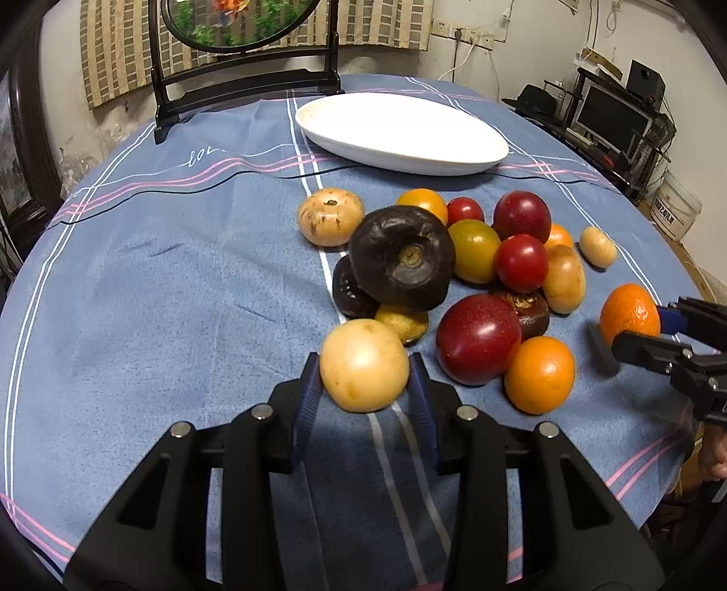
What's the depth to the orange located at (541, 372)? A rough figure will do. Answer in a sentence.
Its depth is about 0.10 m.
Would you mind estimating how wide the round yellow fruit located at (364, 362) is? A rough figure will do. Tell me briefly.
Probably around 0.03 m.
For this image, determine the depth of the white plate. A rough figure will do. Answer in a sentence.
I'd say 0.31 m.
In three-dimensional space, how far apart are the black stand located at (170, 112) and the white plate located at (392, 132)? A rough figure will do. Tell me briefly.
Roughly 0.42 m.
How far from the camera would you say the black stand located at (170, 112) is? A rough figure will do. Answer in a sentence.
The depth is 0.35 m.
